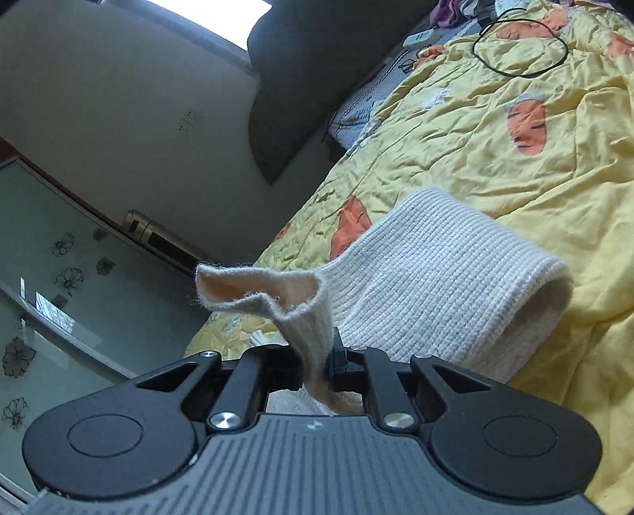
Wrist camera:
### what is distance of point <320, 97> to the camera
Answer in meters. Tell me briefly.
About 1.196 metres.

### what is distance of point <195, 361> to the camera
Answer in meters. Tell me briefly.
About 0.081 metres.

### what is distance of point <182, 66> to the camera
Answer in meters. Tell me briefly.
About 1.091 metres.

